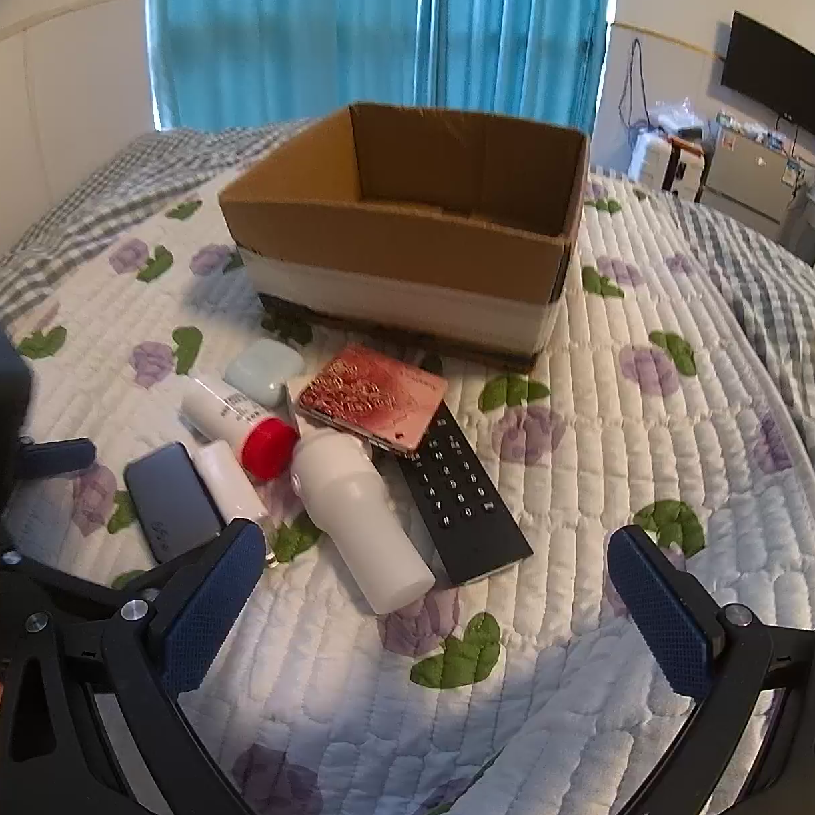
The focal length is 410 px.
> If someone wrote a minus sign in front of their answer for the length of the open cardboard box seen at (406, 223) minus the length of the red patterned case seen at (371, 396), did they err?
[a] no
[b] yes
b
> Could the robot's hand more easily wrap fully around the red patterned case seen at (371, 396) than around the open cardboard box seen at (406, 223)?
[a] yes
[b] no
a
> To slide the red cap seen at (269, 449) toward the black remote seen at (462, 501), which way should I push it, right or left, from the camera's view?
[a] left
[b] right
b
